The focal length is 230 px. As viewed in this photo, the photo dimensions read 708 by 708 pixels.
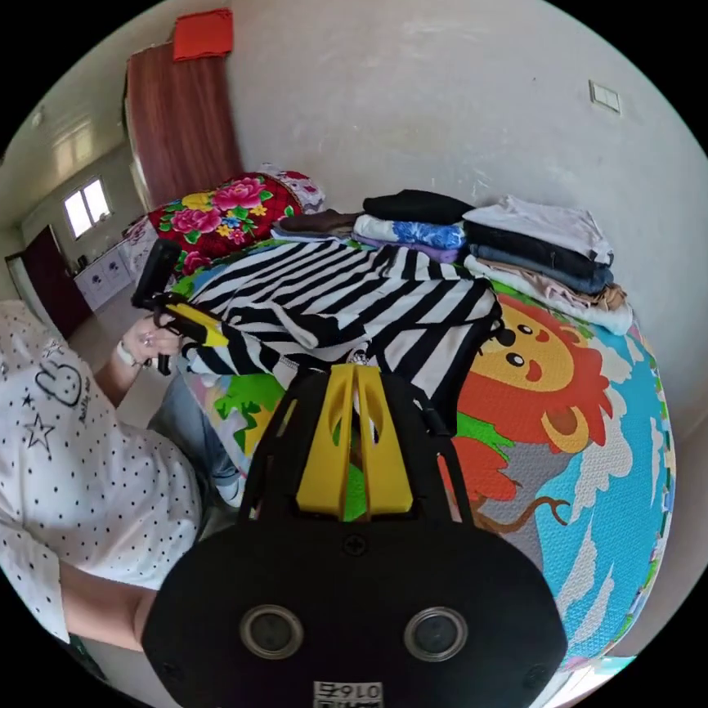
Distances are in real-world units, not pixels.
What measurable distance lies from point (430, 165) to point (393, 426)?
1.12 metres

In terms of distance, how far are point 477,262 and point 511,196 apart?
366 mm

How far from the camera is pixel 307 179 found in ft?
3.64

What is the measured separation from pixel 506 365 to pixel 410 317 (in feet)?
0.66

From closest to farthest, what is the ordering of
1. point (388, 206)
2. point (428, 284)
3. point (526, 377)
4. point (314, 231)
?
point (526, 377) < point (428, 284) < point (388, 206) < point (314, 231)

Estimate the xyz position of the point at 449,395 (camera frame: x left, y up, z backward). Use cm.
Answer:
(-13.2, -5.6, -29.9)

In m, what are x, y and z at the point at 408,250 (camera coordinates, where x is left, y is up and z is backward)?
(-0.160, 0.308, -0.636)

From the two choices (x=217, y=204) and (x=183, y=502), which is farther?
(x=217, y=204)

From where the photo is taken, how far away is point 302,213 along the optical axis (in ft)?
3.65

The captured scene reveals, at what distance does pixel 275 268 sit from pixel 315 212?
0.73m

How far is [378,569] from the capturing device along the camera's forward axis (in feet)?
0.12

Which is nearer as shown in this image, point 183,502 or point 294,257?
point 183,502

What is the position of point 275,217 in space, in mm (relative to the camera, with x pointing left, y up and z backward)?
(393, 688, -1005)

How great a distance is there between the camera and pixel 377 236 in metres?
0.74

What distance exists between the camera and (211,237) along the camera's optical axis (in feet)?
2.75

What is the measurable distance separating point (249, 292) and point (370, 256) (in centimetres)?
38.4

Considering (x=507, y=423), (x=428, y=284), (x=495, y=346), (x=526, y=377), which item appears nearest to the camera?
(x=507, y=423)

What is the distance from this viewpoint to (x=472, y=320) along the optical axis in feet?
1.35

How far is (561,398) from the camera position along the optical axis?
0.27m

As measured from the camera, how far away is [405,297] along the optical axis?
1.628ft

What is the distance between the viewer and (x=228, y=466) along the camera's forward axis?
71.2 cm

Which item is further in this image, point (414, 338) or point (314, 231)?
point (314, 231)

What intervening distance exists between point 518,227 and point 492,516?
627 millimetres
